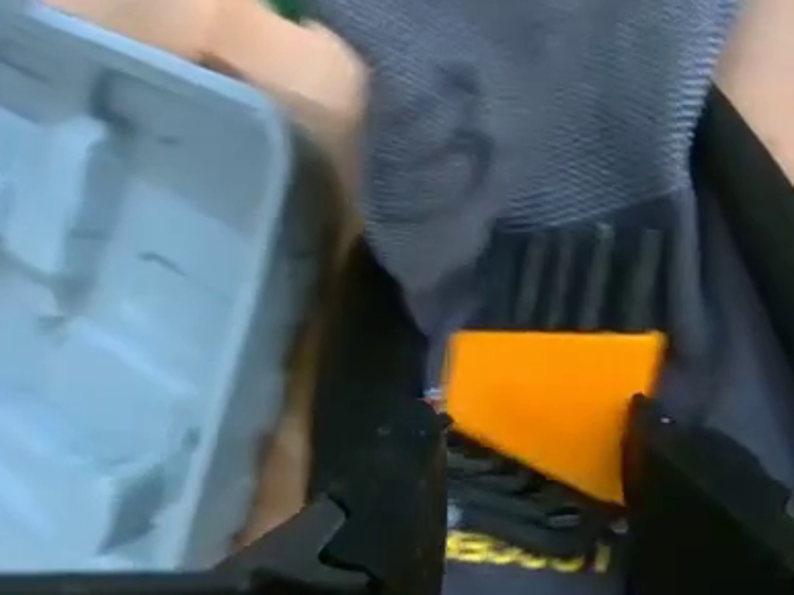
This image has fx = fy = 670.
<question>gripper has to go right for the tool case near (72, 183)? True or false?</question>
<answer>False.</answer>
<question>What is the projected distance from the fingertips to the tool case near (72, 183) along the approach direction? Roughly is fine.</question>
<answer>Around 6 centimeters.</answer>
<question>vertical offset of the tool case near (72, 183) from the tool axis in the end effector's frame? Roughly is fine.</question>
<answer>Up by 3 centimeters.</answer>
